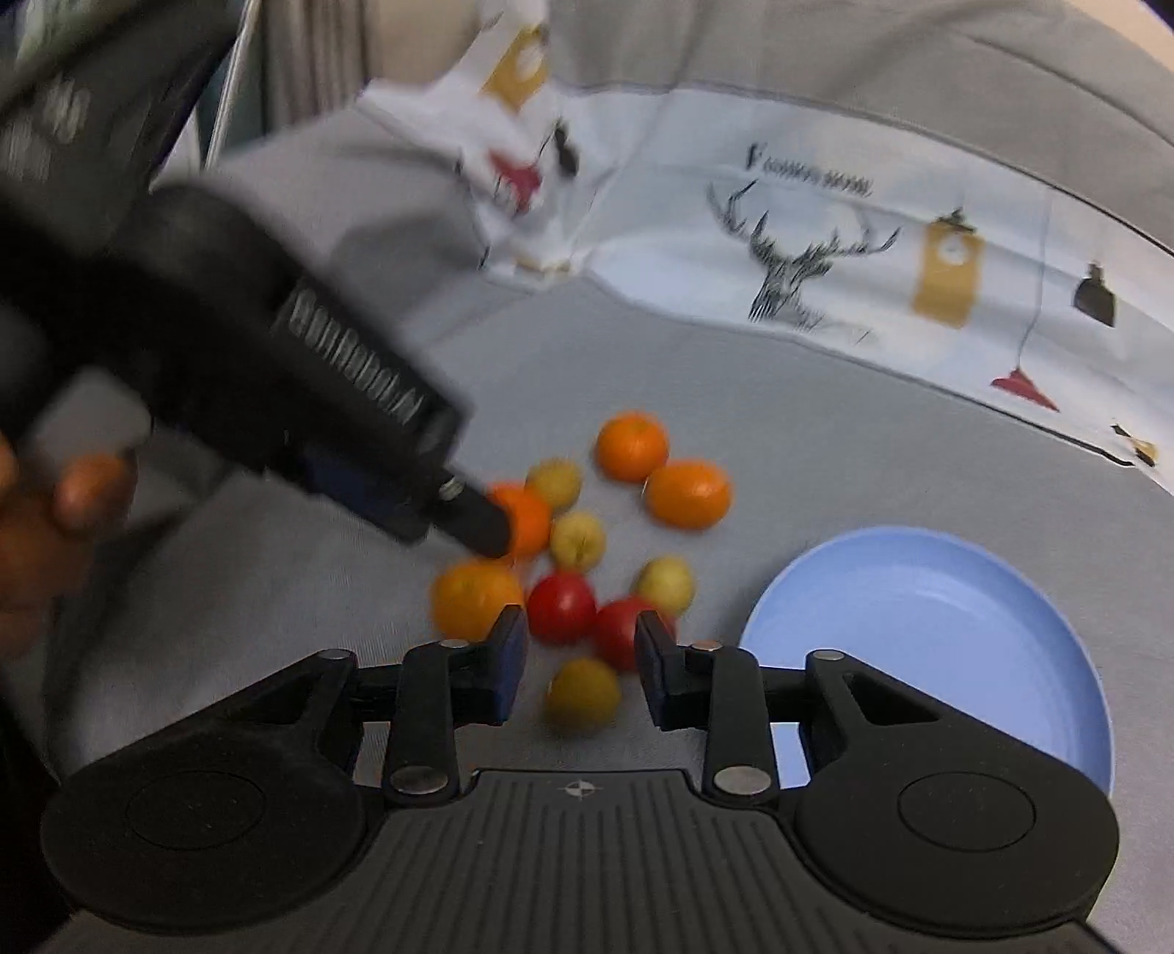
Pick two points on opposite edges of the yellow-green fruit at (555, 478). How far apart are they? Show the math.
Real size ≈ 2.7 cm
Edges: (538, 464), (577, 498)
Apparent size = √((577 − 538)² + (498 − 464)²) = 52 px
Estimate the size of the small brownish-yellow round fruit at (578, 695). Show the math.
Real size ≈ 2.8 cm
Edges: (546, 695), (620, 695)
Apparent size = 620 − 546 = 74 px
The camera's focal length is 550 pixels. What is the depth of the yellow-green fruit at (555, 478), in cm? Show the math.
Depth = focal length × real size ÷ apparent size = 550 × 2.7 ÷ 52 = 28.6 cm
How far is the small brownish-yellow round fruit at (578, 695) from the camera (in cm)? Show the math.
Depth = focal length × real size ÷ apparent size = 550 × 2.8 ÷ 74 = 20.8 cm
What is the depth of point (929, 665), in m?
0.214
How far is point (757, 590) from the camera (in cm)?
25.7
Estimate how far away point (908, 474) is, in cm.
31.2
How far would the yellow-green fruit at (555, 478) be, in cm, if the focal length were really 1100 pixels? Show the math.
Depth = focal length × real size ÷ apparent size = 1100 × 2.7 ÷ 52 = 57.1 cm
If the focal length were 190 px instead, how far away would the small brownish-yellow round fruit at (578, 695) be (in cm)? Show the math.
Depth = focal length × real size ÷ apparent size = 190 × 2.8 ÷ 74 = 7.2 cm
